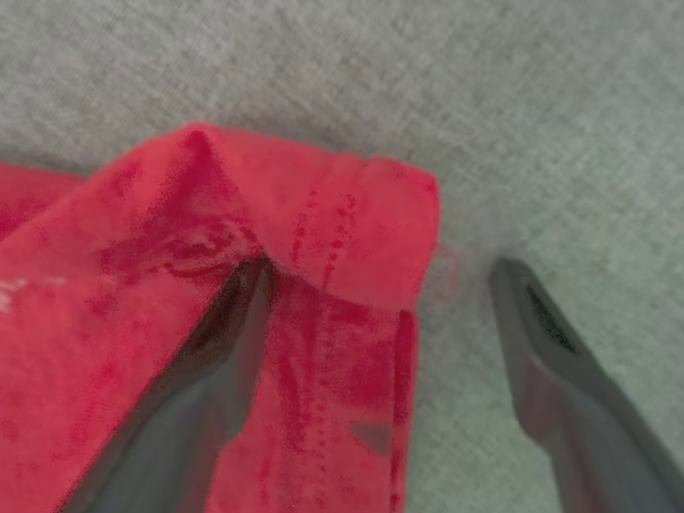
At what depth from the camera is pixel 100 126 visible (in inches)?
3.54

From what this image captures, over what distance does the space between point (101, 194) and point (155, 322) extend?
26mm

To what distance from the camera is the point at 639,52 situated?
0.084 meters

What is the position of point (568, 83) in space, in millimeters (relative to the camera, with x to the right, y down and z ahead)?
(36, -27, 85)

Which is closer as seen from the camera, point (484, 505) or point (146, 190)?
point (146, 190)

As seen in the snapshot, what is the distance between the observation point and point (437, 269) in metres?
0.095

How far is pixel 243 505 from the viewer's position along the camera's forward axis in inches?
4.52

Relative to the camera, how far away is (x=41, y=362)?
105 millimetres

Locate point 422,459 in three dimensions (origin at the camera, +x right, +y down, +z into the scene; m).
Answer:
(0.016, 0.040, 0.109)

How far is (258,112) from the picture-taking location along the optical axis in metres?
0.088

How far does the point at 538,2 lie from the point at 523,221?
34 mm

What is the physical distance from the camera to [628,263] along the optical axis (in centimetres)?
9.4

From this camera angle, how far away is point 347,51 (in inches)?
3.35

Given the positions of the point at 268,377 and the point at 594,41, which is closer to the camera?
the point at 594,41

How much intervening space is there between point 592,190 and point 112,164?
7.7 cm

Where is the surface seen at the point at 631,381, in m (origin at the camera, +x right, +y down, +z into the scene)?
(0.054, 0.023, 0.102)

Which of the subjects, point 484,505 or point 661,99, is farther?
point 484,505

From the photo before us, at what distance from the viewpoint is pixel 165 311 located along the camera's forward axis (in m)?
0.101
